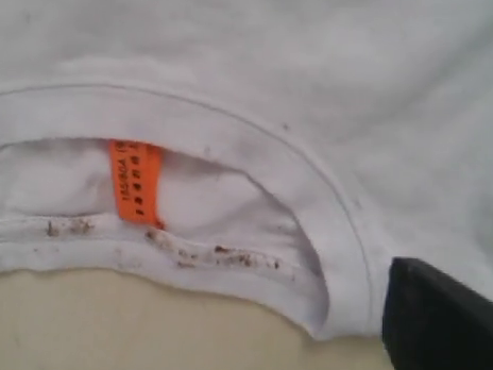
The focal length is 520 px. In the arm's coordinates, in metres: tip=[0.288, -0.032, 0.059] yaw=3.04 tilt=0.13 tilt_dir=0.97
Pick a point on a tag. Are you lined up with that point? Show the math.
Tag: at (137, 183)
Spot straight below the gripper: (194, 153)
Error right in the image ≈ -0.020 m
Error up in the image ≈ -0.011 m
Image right, in the arm's axes = (cos(yaw), sin(yaw)) = (cos(3.04), sin(3.04)) = (-0.995, 0.101)
Image up, in the arm's axes = (-sin(yaw), cos(yaw)) = (-0.101, -0.995)
Move = error right × image right + error up × image up = -0.020 × (-0.995, 0.101) + (-0.011) × (-0.101, -0.995) = (0.021, 0.009) m
New position = tip + move = (0.288, -0.032) + (0.021, 0.009) = (0.309, -0.023) m
Length of the move = √(0.021² + 0.009²) = 0.023 m
Lined up (within 0.02 m)? 0.023 ≥ 0.02, so no
